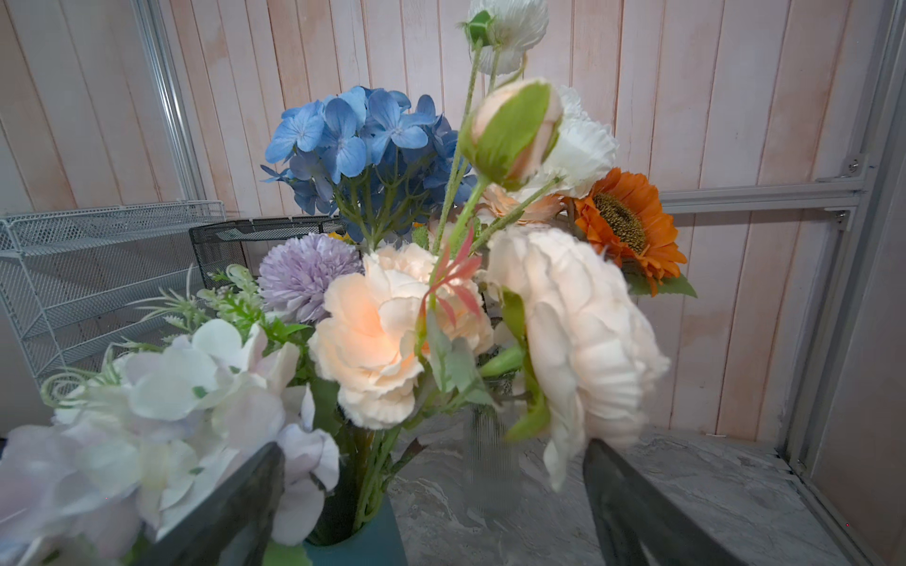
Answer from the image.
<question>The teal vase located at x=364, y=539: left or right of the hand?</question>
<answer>Left for the teal vase located at x=364, y=539.</answer>
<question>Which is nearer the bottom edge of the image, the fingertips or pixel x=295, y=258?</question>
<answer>The fingertips are closer to the bottom edge than pixel x=295, y=258.</answer>
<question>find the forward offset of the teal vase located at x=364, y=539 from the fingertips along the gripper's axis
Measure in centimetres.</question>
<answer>That'd be 5.5 cm.</answer>
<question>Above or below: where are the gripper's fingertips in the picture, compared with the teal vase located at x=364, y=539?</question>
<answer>The gripper's fingertips appear above the teal vase located at x=364, y=539 in the picture.</answer>
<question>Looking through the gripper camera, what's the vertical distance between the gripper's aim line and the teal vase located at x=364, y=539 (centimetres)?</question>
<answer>The teal vase located at x=364, y=539 is 15.7 cm down.</answer>
